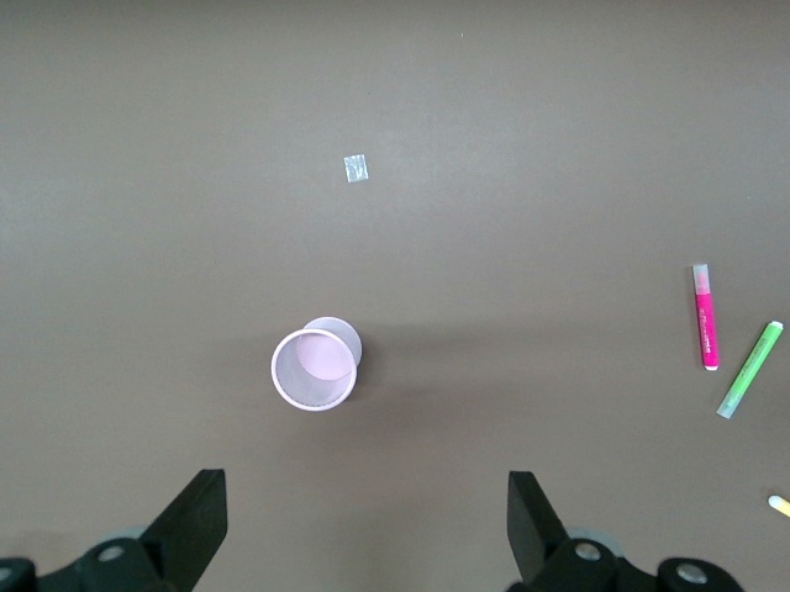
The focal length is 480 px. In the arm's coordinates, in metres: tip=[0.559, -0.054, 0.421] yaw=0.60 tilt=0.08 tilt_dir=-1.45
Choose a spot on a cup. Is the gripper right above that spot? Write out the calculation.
Cup: pixel (316, 360)
Where the gripper would land: (403, 295)
Gap right in the picture ≈ -0.110 m
Gap up in the picture ≈ -0.080 m
Picture right, in the arm's axes = (cos(yaw), sin(yaw)) = (cos(0.60), sin(0.60)) = (0.825, 0.565)
Picture up, in the arm's axes = (-sin(yaw), cos(yaw)) = (-0.565, 0.825)
Move = gap right × picture right + gap up × picture up = -0.110 × (0.825, 0.565) + (-0.080) × (-0.565, 0.825) = (-0.046, -0.128) m
Goal = tip + move = (0.559, -0.054) + (-0.046, -0.128) = (0.513, -0.182) m
Distance to move = √((-0.046)² + (-0.128)²) = 0.136 m
Lined up (within 0.02 m)? 0.136 ≥ 0.02, so no
